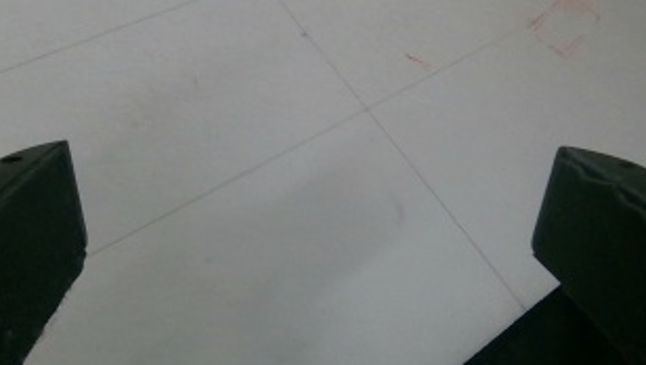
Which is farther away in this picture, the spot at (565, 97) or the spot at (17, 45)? The spot at (565, 97).
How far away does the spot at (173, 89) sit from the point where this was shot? Around 19.8 cm.
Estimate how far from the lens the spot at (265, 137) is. Around 19.8 cm.
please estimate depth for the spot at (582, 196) Around 7.8 cm.
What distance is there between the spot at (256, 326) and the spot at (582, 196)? Around 11.9 cm.
